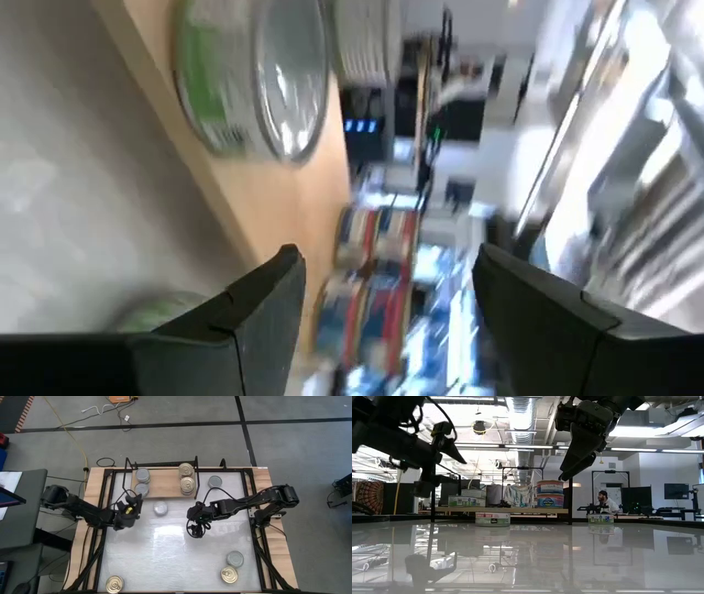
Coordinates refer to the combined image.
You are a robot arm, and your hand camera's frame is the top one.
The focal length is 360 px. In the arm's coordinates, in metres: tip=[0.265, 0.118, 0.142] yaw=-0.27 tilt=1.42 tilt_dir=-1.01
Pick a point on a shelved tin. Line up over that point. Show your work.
Shelved tin: at (259, 77)
Spot straight below the gripper: (8, 191)
Gap right in the image ≈ 0.049 m
Gap up in the image ≈ 0.020 m
Image right, in the arm's axes = (cos(yaw), sin(yaw)) = (cos(-0.27), sin(-0.27)) = (0.964, -0.267)
Image up, in the arm's axes = (-sin(yaw), cos(yaw)) = (0.267, 0.964)
Move = gap right × image right + gap up × image up = 0.049 × (0.964, -0.267) + 0.020 × (0.267, 0.964) = (0.053, 0.006) m
Target = tip + move = (0.265, 0.118) + (0.053, 0.006) = (0.318, 0.124) m
Length of the move = √(0.053² + 0.006²) = 0.053 m
Lined up before moving (within 0.02 m)? 0.053 ≥ 0.02, so no
